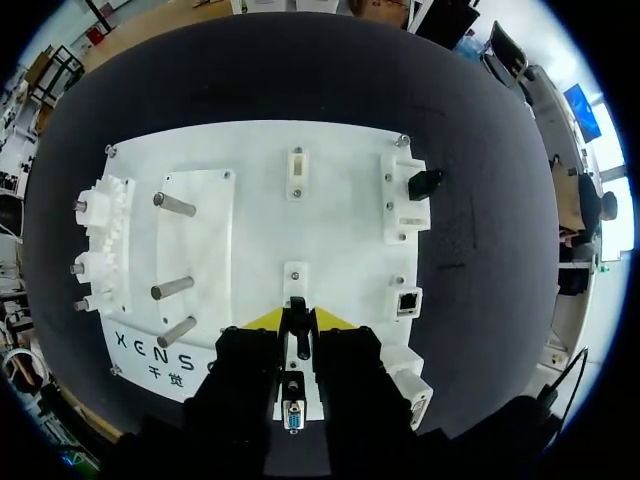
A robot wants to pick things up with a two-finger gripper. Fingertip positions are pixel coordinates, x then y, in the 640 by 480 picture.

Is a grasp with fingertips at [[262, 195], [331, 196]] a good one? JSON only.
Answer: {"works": false, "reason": "slips"}

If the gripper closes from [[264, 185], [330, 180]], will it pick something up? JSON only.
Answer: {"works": true}

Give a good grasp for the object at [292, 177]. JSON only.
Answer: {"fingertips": [[270, 172], [323, 173]]}

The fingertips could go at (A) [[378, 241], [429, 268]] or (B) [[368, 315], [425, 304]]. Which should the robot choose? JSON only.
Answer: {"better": "B", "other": "misses"}

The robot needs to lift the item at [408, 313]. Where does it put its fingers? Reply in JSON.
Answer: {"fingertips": [[368, 315], [424, 282]]}

